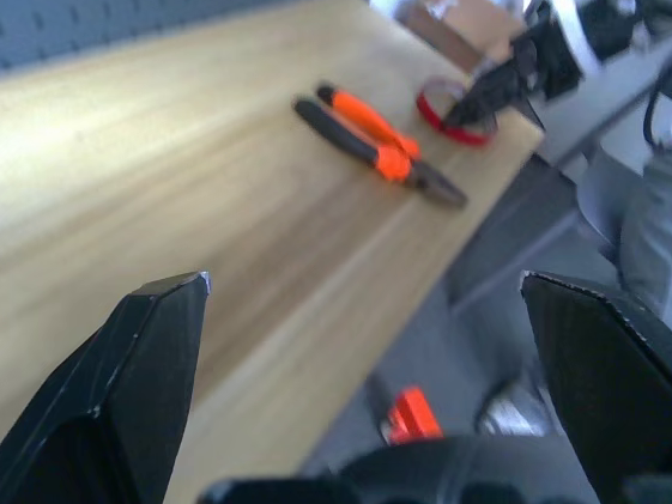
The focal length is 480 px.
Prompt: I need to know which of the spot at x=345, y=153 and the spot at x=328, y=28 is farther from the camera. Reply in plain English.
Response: It would be the spot at x=328, y=28.

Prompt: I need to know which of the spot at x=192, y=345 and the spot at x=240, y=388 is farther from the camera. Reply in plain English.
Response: It would be the spot at x=240, y=388.

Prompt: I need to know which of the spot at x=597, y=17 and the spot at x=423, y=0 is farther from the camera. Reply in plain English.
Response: It would be the spot at x=423, y=0.

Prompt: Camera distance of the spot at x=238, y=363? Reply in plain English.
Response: 9.4 in or so.

